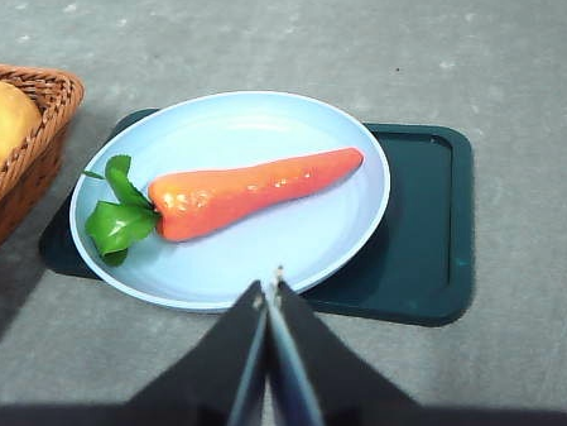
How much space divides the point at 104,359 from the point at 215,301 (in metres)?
0.067

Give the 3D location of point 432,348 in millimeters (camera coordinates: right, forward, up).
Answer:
(77, 302, -70)

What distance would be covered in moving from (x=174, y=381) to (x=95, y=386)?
24.3cm

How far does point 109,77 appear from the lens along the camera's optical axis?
1.681 feet

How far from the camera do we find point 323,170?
0.362 m

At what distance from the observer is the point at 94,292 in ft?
1.134

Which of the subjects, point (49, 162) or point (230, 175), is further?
point (49, 162)

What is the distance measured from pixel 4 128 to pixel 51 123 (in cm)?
3.2

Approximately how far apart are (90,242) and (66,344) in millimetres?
59

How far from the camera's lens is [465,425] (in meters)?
0.057

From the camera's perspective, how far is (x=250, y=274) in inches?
13.17

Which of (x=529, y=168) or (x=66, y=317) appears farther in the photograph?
(x=529, y=168)

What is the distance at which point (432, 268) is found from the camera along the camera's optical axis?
33.2 cm

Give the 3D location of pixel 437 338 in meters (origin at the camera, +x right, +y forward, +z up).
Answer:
(0.081, 0.306, -0.066)

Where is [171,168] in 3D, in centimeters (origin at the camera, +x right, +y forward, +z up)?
(-8.1, 40.5, 3.2)

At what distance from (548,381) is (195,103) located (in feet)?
0.942

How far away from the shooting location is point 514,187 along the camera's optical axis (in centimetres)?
37.5

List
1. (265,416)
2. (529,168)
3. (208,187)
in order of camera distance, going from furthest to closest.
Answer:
1. (529,168)
2. (208,187)
3. (265,416)

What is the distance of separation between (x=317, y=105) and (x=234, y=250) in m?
0.127

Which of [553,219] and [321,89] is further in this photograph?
[321,89]

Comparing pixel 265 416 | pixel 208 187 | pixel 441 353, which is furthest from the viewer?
pixel 208 187

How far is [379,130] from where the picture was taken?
41.5 cm

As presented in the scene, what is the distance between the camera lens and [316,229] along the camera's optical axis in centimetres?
35.3
